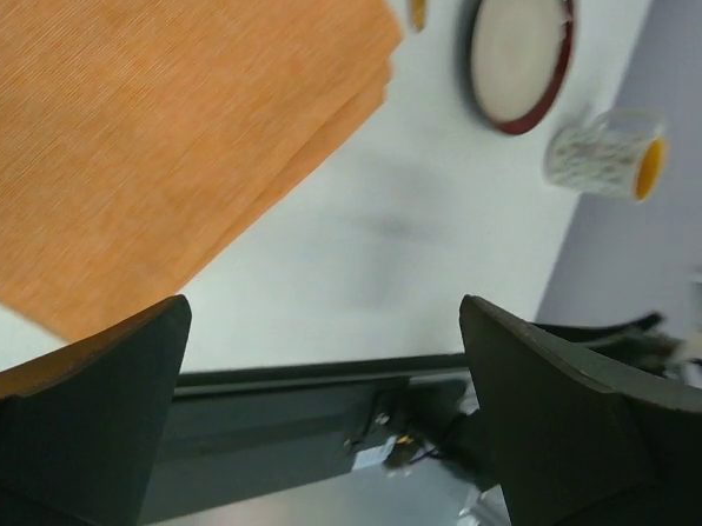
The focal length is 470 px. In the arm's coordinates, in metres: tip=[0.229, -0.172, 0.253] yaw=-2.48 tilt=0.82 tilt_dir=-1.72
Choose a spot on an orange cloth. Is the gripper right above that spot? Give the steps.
Orange cloth: pixel (140, 102)
Spot straight below the gripper: (114, 186)
Offset right in the image ~ 0.025 m
Offset up in the image ~ 0.054 m
Image right, in the arm's axes = (cos(yaw), sin(yaw)) = (cos(-2.48), sin(-2.48)) = (-0.789, -0.614)
Image up, in the arm's axes = (-sin(yaw), cos(yaw)) = (0.614, -0.789)
Move = offset right * image right + offset up * image up = 0.025 * (-0.789, -0.614) + 0.054 * (0.614, -0.789) = (0.013, -0.058) m
Goal = tip + move = (0.229, -0.172) + (0.013, -0.058) = (0.242, -0.230) m
Length of the move = sqrt(0.013**2 + (-0.058)**2) = 0.059 m
Lined up (within 0.02 m)? 0.059 >= 0.02, so no
